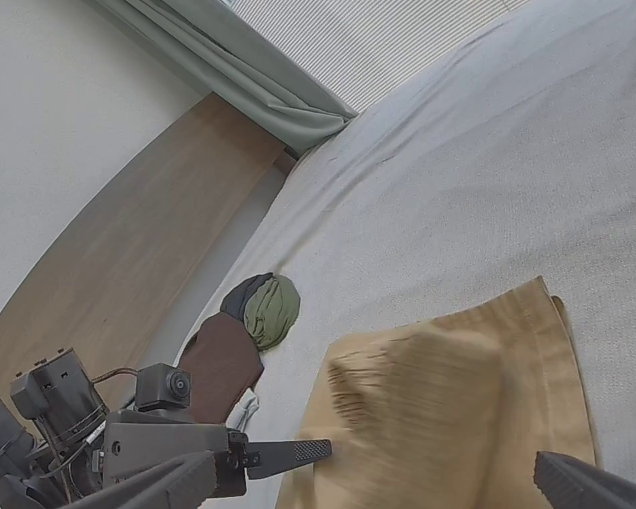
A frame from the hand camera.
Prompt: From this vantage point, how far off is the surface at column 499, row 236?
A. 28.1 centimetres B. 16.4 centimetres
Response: A.

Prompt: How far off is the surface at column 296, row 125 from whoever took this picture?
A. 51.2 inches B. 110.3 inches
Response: A.

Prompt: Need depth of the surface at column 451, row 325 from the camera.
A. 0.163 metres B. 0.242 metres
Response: B.

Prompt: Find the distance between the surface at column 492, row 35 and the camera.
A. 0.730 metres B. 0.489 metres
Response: A.

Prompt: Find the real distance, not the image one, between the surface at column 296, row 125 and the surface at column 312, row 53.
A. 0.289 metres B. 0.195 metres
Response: A.

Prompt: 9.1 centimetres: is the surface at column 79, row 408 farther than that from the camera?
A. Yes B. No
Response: A.

